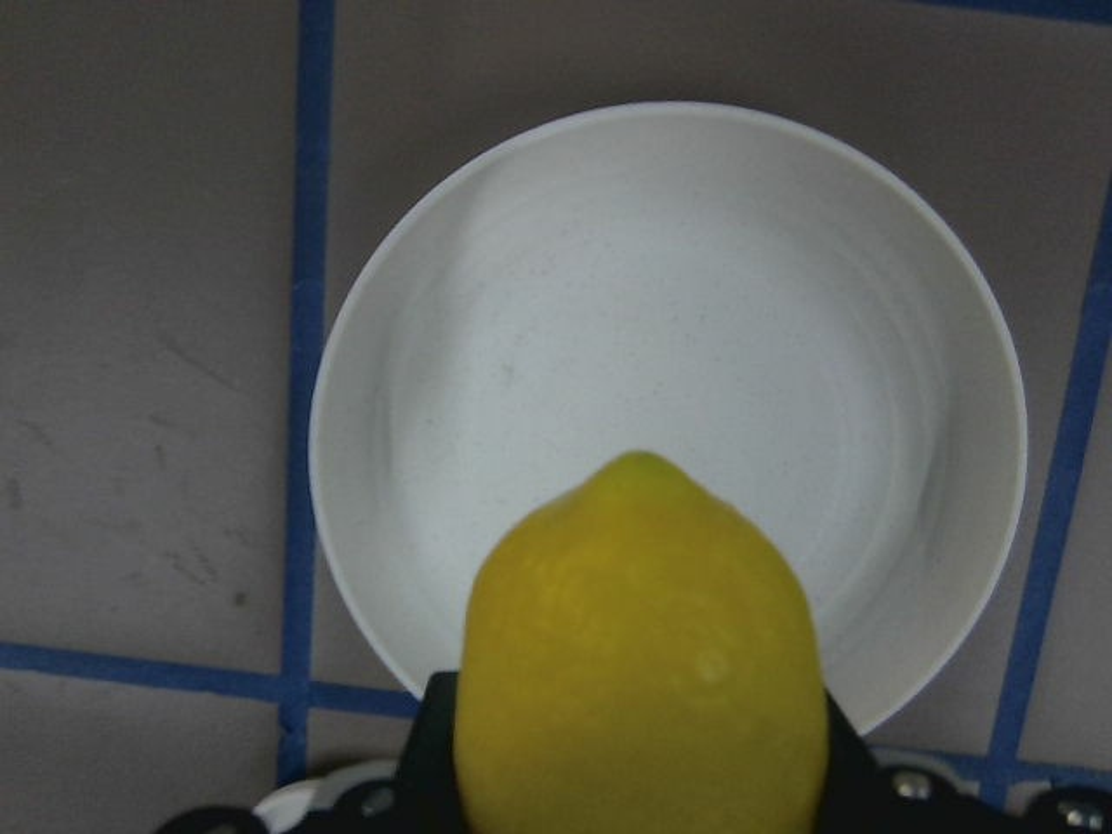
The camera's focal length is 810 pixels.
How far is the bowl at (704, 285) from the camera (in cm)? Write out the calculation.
True size ≈ 19.2 cm
Edge pixels: (318, 378), (1026, 437)
Size in pixels = sqrt((1026 - 318)^2 + (437 - 378)^2) = 710 px
Depth = focal length * true size / size in pixels = 810 * 19.2 / 710 = 21.9 cm
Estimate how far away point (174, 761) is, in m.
0.28
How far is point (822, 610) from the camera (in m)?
0.25
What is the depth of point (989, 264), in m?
0.23
